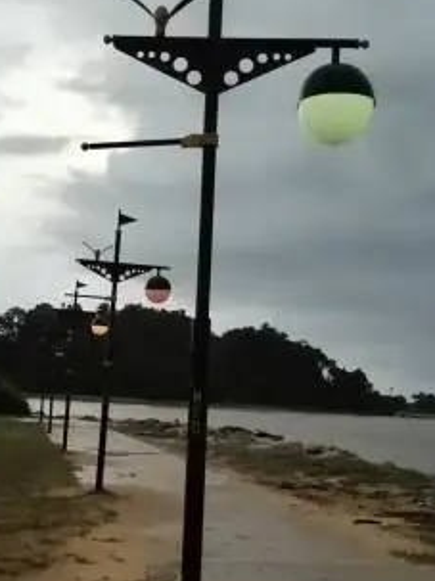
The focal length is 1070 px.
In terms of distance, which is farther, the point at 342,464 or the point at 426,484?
the point at 342,464

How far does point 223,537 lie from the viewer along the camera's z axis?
14.7m

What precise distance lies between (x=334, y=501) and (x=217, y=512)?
241 inches

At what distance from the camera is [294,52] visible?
21.6 feet

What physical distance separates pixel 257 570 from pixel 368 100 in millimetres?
7143

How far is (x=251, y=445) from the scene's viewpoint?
53.1m

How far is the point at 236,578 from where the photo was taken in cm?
1127

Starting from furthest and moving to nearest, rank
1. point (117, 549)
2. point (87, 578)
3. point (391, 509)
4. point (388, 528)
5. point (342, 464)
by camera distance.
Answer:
point (342, 464), point (391, 509), point (388, 528), point (117, 549), point (87, 578)

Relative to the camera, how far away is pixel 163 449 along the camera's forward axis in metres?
41.5

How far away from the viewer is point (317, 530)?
16.4 meters

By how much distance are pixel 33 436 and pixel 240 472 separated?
14511 mm

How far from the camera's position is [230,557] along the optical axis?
12892 mm

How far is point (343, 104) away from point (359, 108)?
90 mm

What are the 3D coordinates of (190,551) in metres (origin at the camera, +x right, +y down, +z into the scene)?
(-0.17, 1.61, 6.51)

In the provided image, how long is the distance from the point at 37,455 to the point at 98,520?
15811 mm

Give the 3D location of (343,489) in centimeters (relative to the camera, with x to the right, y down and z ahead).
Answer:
(329, 519, 2760)

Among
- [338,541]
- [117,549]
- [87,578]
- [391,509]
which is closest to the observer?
[87,578]

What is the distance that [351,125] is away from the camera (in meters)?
6.11

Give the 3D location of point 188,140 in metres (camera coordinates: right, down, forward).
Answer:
(-0.18, -0.92, 6.61)

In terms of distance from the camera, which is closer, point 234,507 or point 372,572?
point 372,572

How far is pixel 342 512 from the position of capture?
66.4 feet

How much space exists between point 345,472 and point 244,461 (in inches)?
196
